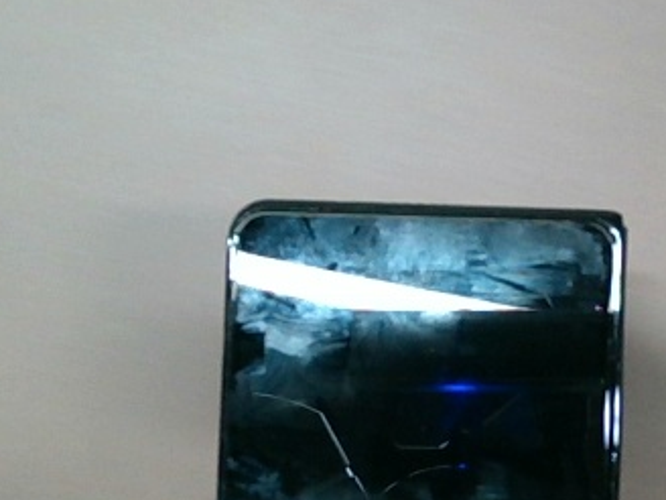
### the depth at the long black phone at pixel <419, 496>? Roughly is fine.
13 centimetres.

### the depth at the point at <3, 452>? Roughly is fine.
22 centimetres.

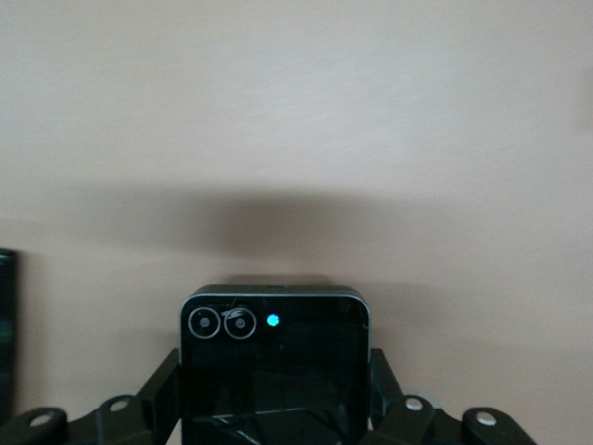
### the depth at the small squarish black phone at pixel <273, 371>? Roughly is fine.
13 centimetres.

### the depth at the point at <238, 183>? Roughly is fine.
17 centimetres.

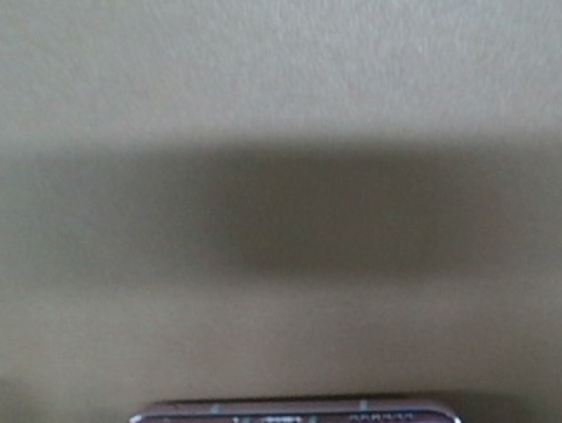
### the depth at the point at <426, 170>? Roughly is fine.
14 centimetres.

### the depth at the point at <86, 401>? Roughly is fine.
16 centimetres.

